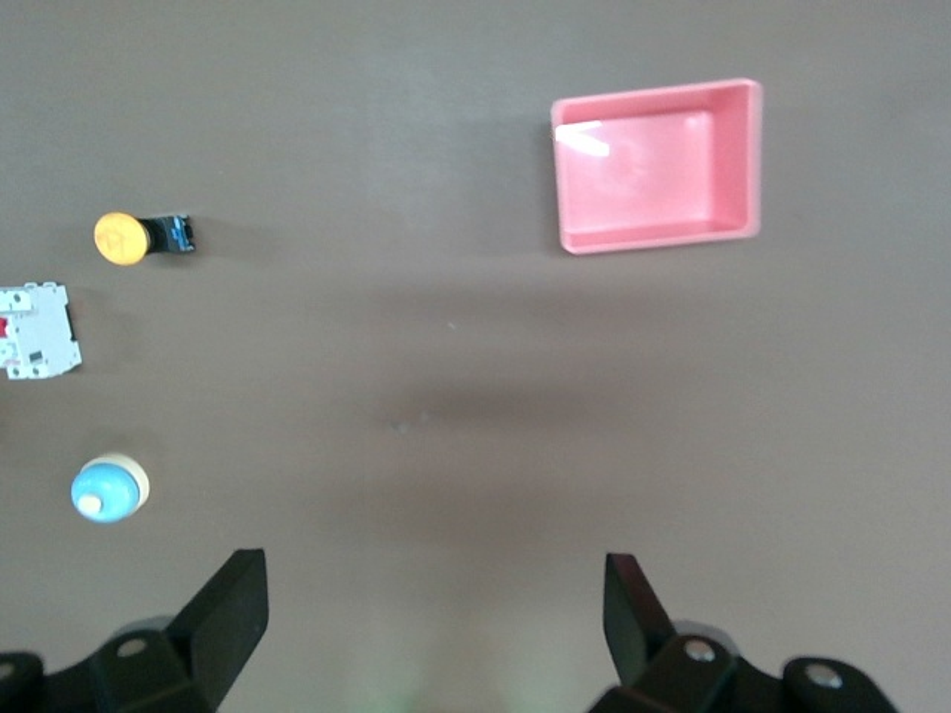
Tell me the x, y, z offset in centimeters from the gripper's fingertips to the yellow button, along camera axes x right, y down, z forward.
(-26.0, -15.2, 26.7)

